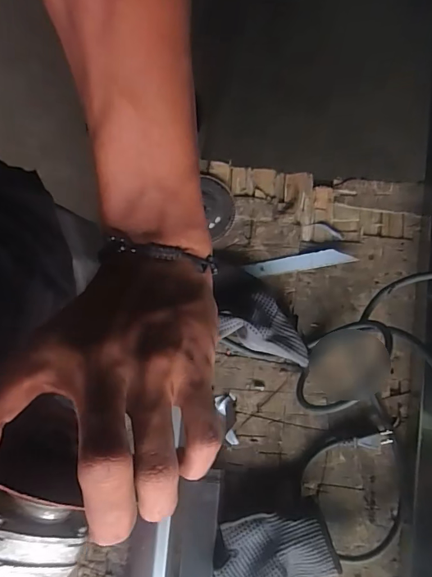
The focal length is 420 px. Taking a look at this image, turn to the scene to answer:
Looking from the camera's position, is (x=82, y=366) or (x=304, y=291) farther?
(x=304, y=291)

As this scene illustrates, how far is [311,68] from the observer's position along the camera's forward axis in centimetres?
146.2

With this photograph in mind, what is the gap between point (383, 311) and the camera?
1.808 feet

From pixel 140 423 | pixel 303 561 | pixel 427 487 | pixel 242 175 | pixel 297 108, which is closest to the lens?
pixel 140 423

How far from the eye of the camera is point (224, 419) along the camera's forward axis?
507 mm

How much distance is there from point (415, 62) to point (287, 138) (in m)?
0.445

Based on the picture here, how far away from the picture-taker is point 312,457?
49.9 centimetres

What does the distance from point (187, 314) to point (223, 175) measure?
416 millimetres

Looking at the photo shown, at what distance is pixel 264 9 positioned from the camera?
135.8cm

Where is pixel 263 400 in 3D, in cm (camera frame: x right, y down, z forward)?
(5.9, 14.2, 51.7)

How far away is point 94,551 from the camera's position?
18.48 inches

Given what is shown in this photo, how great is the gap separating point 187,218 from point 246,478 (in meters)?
0.383

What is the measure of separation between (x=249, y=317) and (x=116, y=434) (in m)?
0.327

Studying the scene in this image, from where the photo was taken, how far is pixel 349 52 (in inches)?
55.77

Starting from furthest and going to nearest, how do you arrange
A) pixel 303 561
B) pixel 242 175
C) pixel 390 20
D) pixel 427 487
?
pixel 390 20, pixel 242 175, pixel 427 487, pixel 303 561

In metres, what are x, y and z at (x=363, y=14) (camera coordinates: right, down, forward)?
(0.437, -0.808, 1.332)

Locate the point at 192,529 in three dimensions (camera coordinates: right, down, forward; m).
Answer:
(-0.027, 0.277, 0.459)

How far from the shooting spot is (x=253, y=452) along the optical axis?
0.502 m

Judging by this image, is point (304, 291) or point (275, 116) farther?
point (275, 116)

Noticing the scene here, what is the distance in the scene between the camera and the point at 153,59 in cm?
20.9

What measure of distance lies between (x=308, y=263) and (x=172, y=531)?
37.1 centimetres

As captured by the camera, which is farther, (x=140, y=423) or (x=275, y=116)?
(x=275, y=116)

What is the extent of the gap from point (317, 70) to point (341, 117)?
17.6 centimetres
